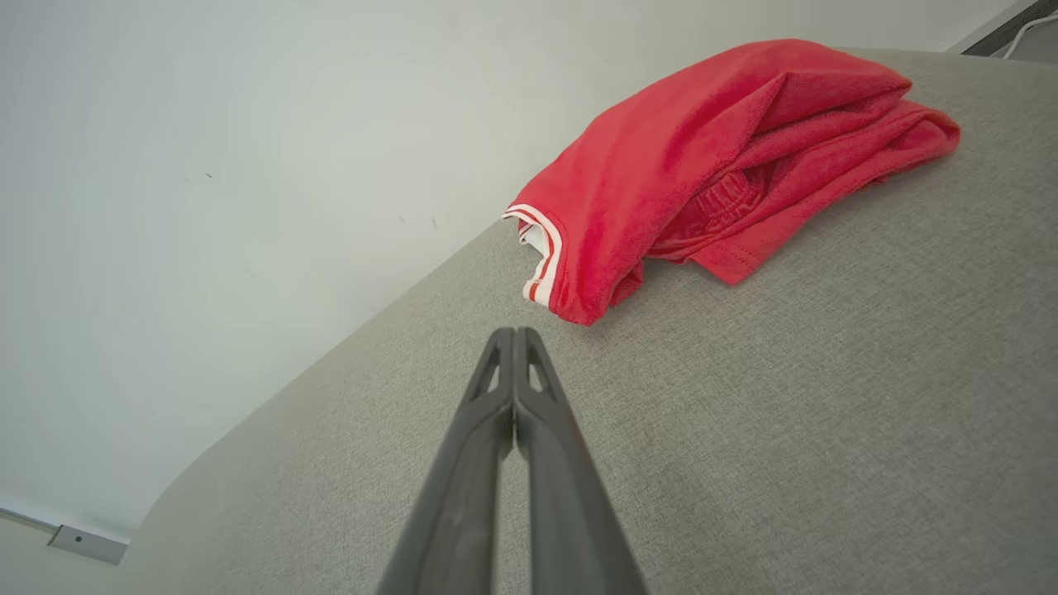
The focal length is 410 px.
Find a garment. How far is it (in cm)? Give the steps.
Location: (710, 165)
Edge pixels: (524, 287), (884, 66)
Apparent size = √((884 − 524)² + (287 − 66)²) = 422 px
Physical size ≈ 21.1 cm
Distance = focal length × physical size ÷ apparent size = 410 × 21.1 ÷ 422 = 20.5 cm
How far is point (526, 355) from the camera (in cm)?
9.3
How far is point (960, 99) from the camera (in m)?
0.209
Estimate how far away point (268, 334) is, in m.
0.656
